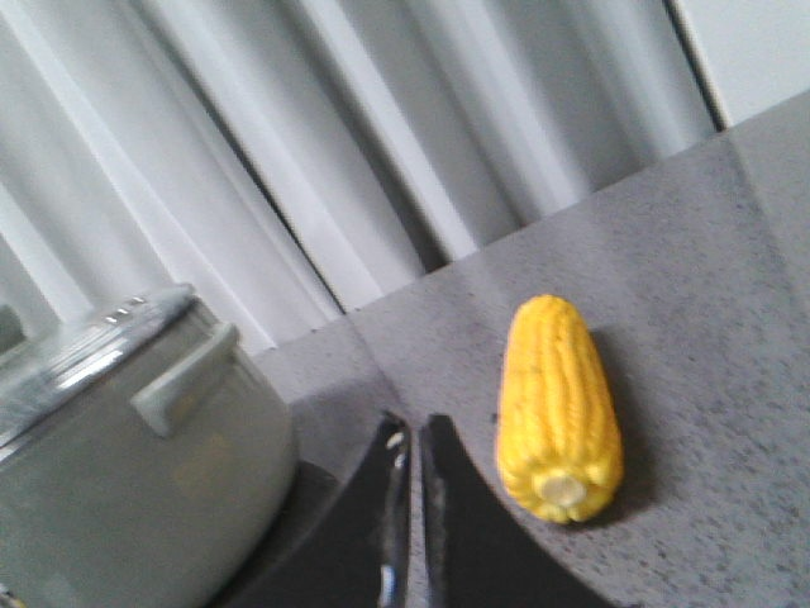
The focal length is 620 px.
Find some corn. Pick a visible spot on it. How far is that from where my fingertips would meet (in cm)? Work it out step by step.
Where the fingertips would meet: pixel (413, 459), depth ≈ 11.7 cm
Corn: pixel (558, 450), depth ≈ 24.2 cm
Ahead = object depth - fingertip depth = 24.2 - 11.7 = 12.5 cm
Right of the fingertips ≈ 5.7 cm
Down from the fingertips ≈ 3.0 cm
Total distance = √(ahead² + right² + down²) = √(12.5² + 5.7² + 3.0²) = 14.1 cm
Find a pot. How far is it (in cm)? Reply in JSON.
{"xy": [147, 446], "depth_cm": 31.8}
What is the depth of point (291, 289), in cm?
75.4
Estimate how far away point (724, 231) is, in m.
0.422
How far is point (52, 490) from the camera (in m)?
0.292
